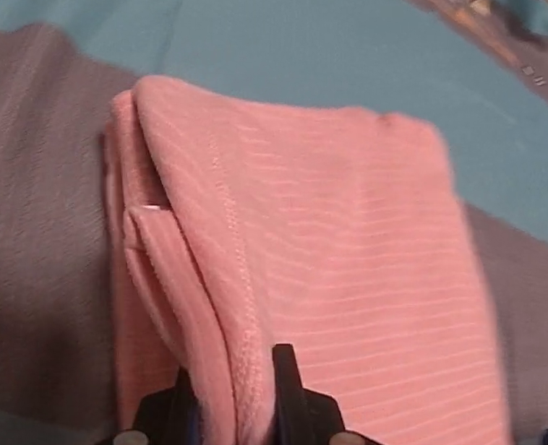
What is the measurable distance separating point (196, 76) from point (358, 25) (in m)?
0.179

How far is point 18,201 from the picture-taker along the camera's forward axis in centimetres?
15.2

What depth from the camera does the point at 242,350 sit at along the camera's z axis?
9.8 cm

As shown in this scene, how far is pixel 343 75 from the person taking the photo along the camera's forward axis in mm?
290

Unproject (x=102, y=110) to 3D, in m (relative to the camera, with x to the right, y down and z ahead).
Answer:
(-0.078, -0.052, 0.189)

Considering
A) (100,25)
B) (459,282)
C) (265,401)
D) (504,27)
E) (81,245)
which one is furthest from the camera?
(504,27)

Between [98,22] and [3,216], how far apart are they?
123mm

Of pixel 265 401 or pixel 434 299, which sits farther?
pixel 434 299

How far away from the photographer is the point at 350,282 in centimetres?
15.6

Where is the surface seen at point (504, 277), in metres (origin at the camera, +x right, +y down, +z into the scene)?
(0.167, 0.037, 0.289)

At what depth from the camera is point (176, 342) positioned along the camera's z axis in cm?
10.1

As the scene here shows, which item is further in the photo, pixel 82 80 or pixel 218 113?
pixel 82 80

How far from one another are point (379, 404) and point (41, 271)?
0.129 meters

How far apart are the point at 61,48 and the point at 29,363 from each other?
14.8 centimetres

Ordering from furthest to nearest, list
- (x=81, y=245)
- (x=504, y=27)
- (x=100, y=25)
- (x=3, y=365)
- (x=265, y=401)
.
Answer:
1. (x=504, y=27)
2. (x=100, y=25)
3. (x=81, y=245)
4. (x=3, y=365)
5. (x=265, y=401)

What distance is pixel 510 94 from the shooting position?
453mm

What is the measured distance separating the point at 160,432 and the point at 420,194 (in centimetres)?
16.3

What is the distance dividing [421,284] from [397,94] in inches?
7.44

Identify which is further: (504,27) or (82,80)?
(504,27)

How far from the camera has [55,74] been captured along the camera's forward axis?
0.596ft

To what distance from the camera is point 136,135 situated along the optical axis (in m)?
0.138

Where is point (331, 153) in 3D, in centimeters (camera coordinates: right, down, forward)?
(2.5, -2.9, 18.7)

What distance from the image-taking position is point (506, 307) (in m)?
0.275
